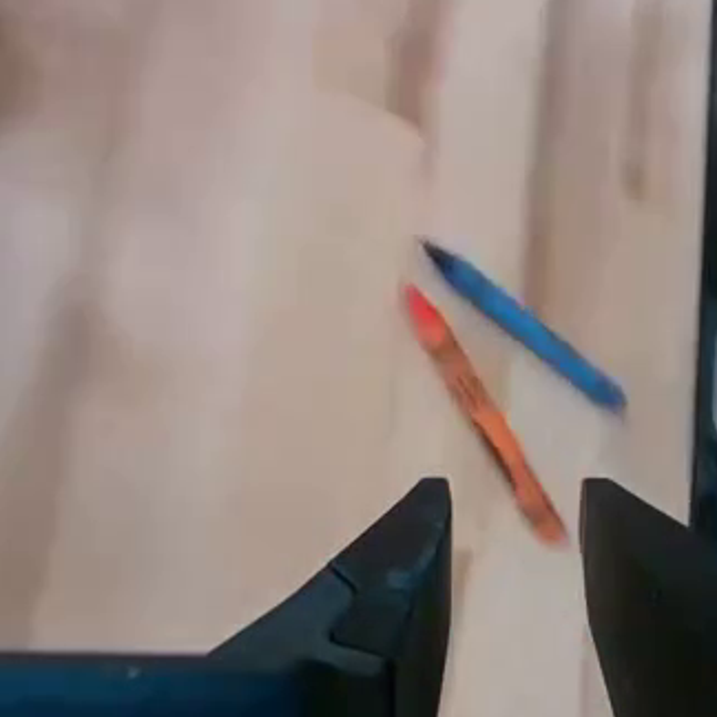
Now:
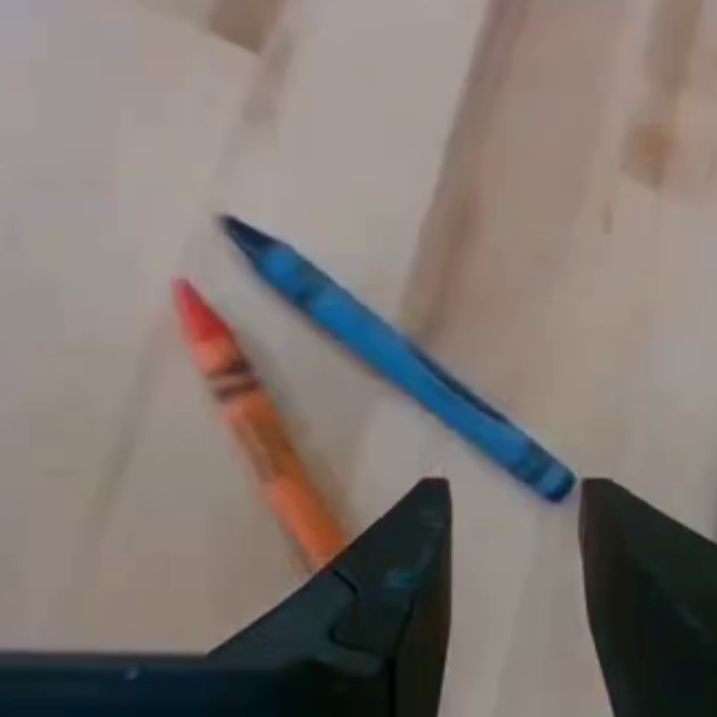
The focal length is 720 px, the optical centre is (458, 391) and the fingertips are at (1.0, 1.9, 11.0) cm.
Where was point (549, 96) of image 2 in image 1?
[579, 145]
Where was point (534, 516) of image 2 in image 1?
[602, 426]
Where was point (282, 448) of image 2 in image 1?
[480, 391]
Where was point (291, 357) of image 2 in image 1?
[470, 331]
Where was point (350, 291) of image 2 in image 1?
[495, 286]
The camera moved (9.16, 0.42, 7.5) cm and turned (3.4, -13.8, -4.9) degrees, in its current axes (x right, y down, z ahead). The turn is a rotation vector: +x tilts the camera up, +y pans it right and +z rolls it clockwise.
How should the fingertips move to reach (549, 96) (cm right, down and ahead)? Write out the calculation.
Same point in image 1: (579, 145)
Lens distortion: small
Corrected for the turn = (579, 145) rotated by (-3.4, 13.8, 4.9) degrees = (785, 195)
Parallax in x = 785 - 549 = 236 px
Pixels from centre = 785 - 458 = 327 px
Depth = (focal length * move right - pixels from centre * move ahead) / parallax = (720 * 9.16 - 327 * 7.5) / 236 = (6595.2 - 2452.5) / 236 = 4142.7 / 236 = 17.6 cm
Right of the camera = (x - centre x) * depth / focal length = (549 - 458) * 17.6 / 720 = 2.2 cm
Down from the camera = (y - centre y) * depth / focal length = (96 - 391) * 17.6 / 720 = -7.2 cm
From the fingertips = (right, down, depth) - fingertips = (2.2, -7.2, 17.6) - (1.0, 1.9, 11.0) = (1.2, -9.1, 6.6) cm
Between the fingers? no
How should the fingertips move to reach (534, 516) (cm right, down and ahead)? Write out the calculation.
Same point in image 1: (602, 426)
Lens distortion: small
Corrected for the turn = (602, 426) rotated by (-3.4, 13.8, 4.9) degrees = (791, 495)
Parallax in x = 791 - 534 = 257 px
Pixels from centre = 791 - 458 = 333 px
Depth = (focal length * move right - pixels from centre * move ahead) / parallax = (720 * 9.16 - 333 * 7.5) / 257 = (6595.2 - 2497.5) / 257 = 4097.7 / 257 = 15.9 cm
Right of the camera = (x - centre x) * depth / focal length = (534 - 458) * 15.9 / 720 = 1.7 cm
Down from the camera = (y - centre y) * depth / focal length = (516 - 391) * 15.9 / 720 = 2.8 cm
From the fingertips = (right, down, depth) - fingertips = (1.7, 2.8, 15.9) - (1.0, 1.9, 11.0) = (0.7, 0.9, 4.9) cm
Between the fingers? no
